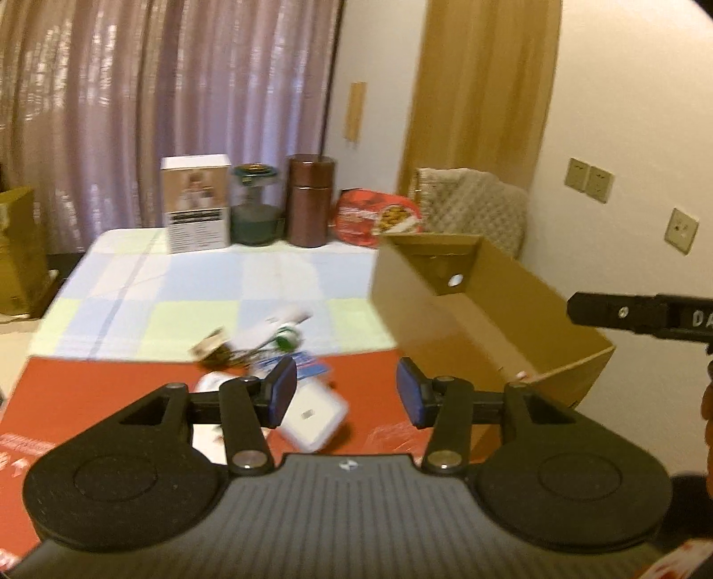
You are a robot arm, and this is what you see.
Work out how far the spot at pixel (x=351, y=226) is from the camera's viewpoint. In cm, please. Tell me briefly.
About 76.0 centimetres.
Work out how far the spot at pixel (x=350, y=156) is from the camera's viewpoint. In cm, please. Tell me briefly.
About 116.6 centimetres.
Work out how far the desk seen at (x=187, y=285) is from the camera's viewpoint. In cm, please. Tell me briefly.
About 54.2 centimetres.
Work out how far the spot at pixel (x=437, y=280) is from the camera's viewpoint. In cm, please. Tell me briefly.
About 60.5 centimetres.
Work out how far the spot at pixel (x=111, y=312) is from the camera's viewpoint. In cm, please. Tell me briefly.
About 44.3 centimetres.
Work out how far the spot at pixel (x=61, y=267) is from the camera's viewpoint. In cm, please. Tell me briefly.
About 120.0 centimetres.
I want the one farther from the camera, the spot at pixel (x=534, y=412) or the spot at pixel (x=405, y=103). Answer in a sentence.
The spot at pixel (x=405, y=103) sits farther back.
